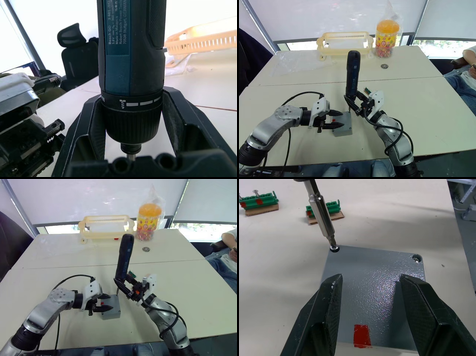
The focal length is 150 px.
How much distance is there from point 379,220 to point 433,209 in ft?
0.329

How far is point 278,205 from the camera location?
0.705 ft

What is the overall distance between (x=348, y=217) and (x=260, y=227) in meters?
0.124

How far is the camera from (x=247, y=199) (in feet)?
0.642

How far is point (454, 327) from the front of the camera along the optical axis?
0.053 metres

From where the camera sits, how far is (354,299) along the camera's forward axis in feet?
0.305

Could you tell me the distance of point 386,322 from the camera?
0.086 meters

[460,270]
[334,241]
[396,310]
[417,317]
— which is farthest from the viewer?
[460,270]

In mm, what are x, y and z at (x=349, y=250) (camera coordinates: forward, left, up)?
(115, 7, 13)

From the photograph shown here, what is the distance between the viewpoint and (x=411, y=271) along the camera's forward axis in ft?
0.350

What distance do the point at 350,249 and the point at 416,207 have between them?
182 mm

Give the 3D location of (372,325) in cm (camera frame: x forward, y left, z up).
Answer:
(8.5, -0.9, -3.4)

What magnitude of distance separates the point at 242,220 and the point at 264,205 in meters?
0.037

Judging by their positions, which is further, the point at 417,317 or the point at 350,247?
the point at 350,247

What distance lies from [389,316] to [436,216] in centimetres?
21.1

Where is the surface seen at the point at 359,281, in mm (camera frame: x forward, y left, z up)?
(100, -1, -10)

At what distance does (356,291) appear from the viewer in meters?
0.096

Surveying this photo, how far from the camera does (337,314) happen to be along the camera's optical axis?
7.9 cm

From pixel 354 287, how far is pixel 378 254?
3.5 cm

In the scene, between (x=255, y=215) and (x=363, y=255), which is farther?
(x=255, y=215)

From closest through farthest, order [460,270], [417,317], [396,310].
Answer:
[417,317] → [396,310] → [460,270]

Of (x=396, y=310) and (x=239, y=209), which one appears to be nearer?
(x=396, y=310)

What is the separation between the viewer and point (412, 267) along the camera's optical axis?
0.358 feet
